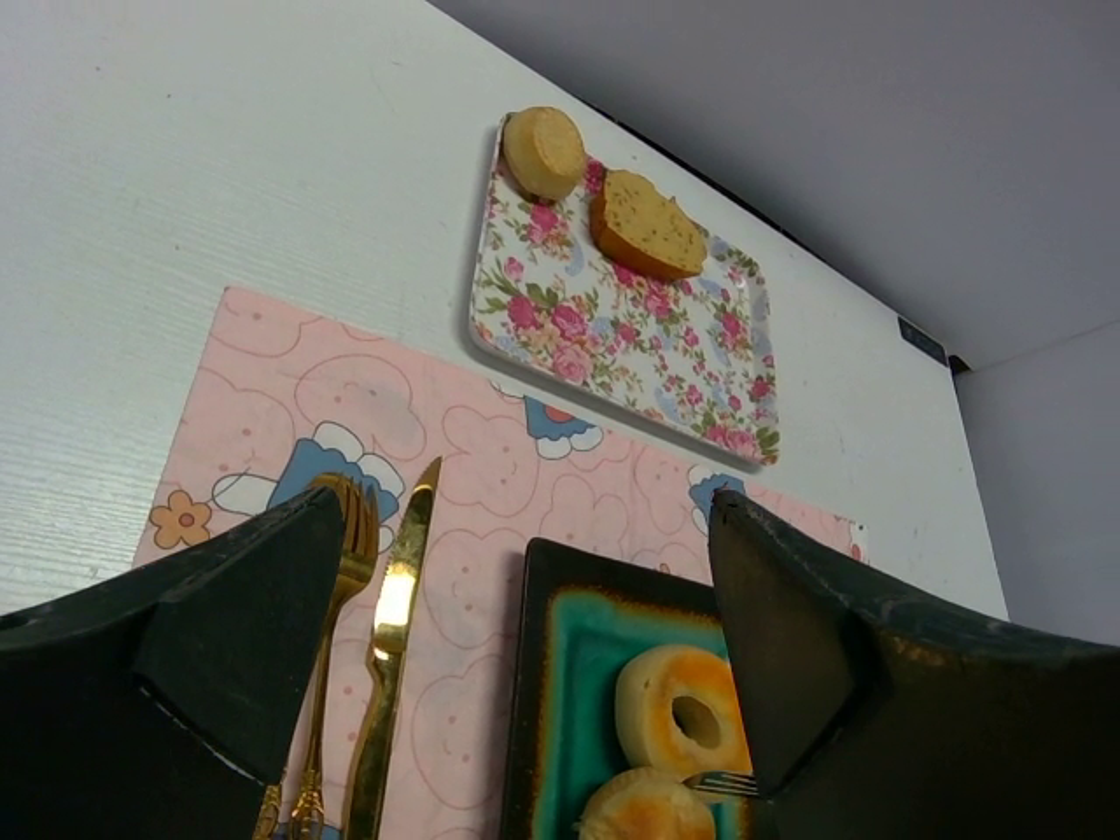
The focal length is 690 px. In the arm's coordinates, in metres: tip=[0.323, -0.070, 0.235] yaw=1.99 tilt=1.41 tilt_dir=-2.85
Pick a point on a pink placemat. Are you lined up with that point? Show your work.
Pink placemat: at (298, 398)
Where the gripper would land, going straight down: (247, 645)
Error right in the picture ≈ 0.000 m
Error up in the picture ≈ 0.125 m
Picture right, in the arm's axes = (cos(yaw), sin(yaw)) = (cos(1.99), sin(1.99)) = (-0.407, 0.913)
Picture up, in the arm's axes = (-sin(yaw), cos(yaw)) = (-0.913, -0.407)
Move = error right × picture right + error up × picture up = 0.000 × (-0.407, 0.913) + 0.125 × (-0.913, -0.407) = (-0.114, -0.051) m
New position = tip + move = (0.323, -0.070) + (-0.114, -0.051) = (0.209, -0.121) m
Distance to move = √((-0.114)² + (-0.051)²) = 0.125 m
Lined up (within 0.02 m)? 0.125 ≥ 0.02, so no
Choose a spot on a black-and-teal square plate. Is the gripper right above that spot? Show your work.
Black-and-teal square plate: at (597, 611)
Where the gripper would land, going straight down: (247, 645)
Error right in the picture ≈ 0.189 m
Error up in the picture ≈ 0.037 m
Picture right, in the arm's axes = (cos(yaw), sin(yaw)) = (cos(1.99), sin(1.99)) = (-0.407, 0.913)
Picture up, in the arm's axes = (-sin(yaw), cos(yaw)) = (-0.913, -0.407)
Move = error right × picture right + error up × picture up = 0.189 × (-0.407, 0.913) + 0.037 × (-0.913, -0.407) = (-0.111, 0.157) m
New position = tip + move = (0.323, -0.070) + (-0.111, 0.157) = (0.212, 0.087) m
Distance to move = √((-0.111)² + 0.157²) = 0.192 m
Lined up (within 0.02 m)? 0.192 ≥ 0.02, so no
